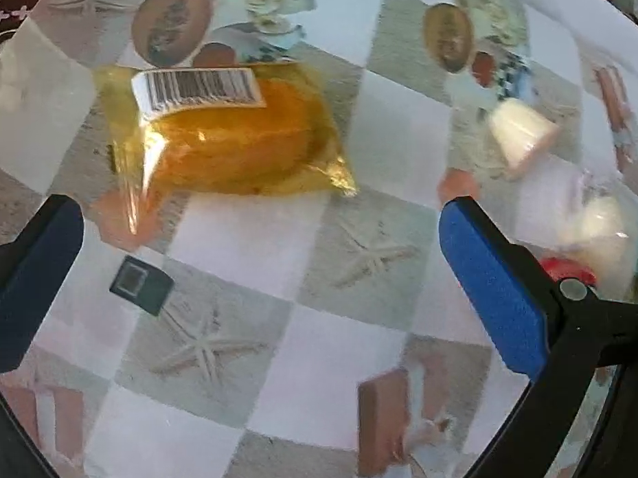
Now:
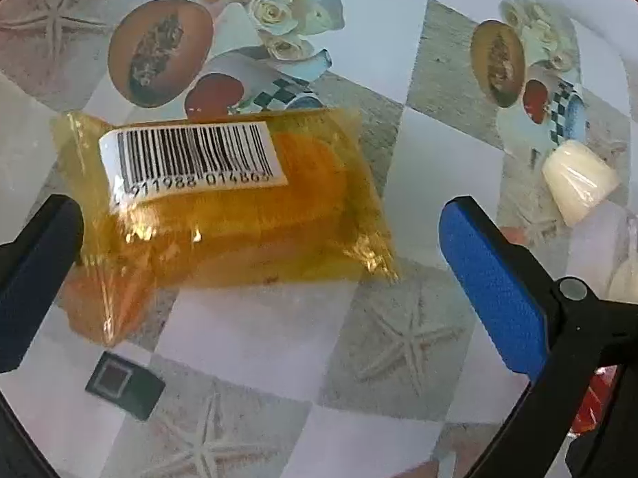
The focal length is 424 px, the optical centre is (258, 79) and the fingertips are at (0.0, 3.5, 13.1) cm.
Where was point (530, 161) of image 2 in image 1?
[477, 117]
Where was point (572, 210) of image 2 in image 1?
[518, 159]
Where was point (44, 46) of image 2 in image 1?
[81, 22]
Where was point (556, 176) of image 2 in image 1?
[503, 130]
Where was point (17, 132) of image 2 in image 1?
[62, 84]
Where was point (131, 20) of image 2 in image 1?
[149, 3]
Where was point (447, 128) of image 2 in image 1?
[401, 87]
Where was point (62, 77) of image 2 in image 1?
[96, 46]
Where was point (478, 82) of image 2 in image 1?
[429, 52]
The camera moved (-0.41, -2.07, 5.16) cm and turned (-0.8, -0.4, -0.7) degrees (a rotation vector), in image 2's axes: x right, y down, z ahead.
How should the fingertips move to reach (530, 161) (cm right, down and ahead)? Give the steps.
Match in image 1: (477, 117)
Lens distortion: too large to triangulate
Estimated depth ≈ 18.3 cm
Right of the camera ≈ 14.0 cm
Down from the camera ≈ 4.2 cm
From the fingertips = (right, down, depth) - fingertips = (14.0, 4.2, 18.3) - (0.0, 3.5, 13.1) = (14.0, 0.7, 5.2) cm
Would closing now pinch that exact spot? no
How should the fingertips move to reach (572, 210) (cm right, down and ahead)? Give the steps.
Match in image 1: (518, 159)
Lens distortion: too large to triangulate
Estimated depth ≈ 15.3 cm
Right of the camera ≈ 14.9 cm
Down from the camera ≈ 6.2 cm
From the fingertips = (right, down, depth) - fingertips = (14.9, 6.2, 15.3) - (0.0, 3.5, 13.1) = (14.9, 2.7, 2.2) cm
Would closing now pinch that exact spot? no
